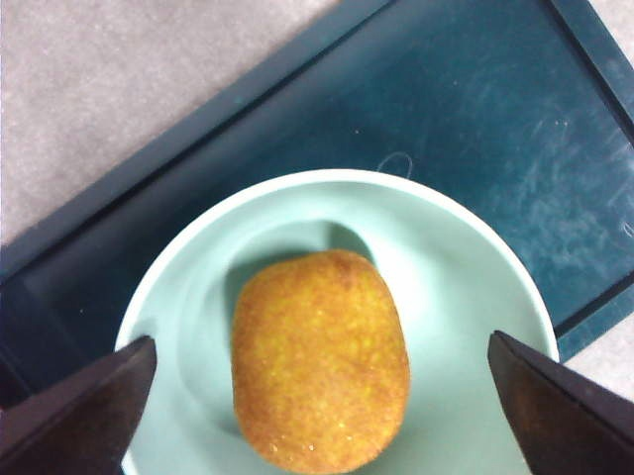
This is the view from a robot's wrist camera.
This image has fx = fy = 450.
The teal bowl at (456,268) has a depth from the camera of 16 centimetres.
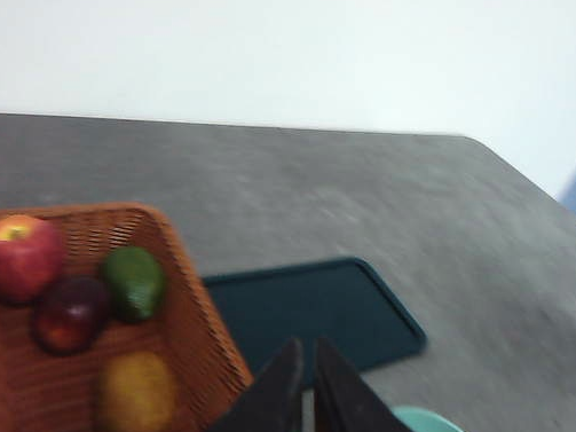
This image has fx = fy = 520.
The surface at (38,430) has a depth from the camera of 39 centimetres.
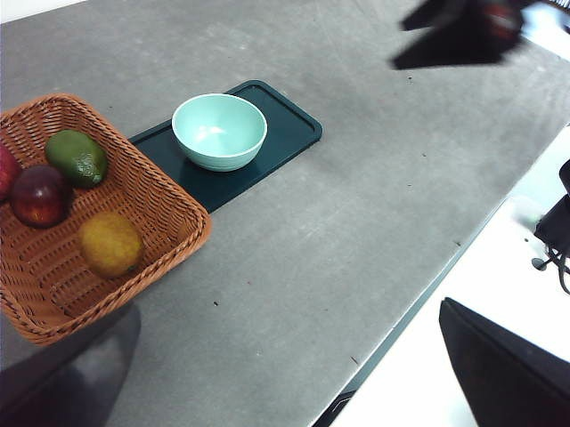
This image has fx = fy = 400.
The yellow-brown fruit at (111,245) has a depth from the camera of 40 centimetres.
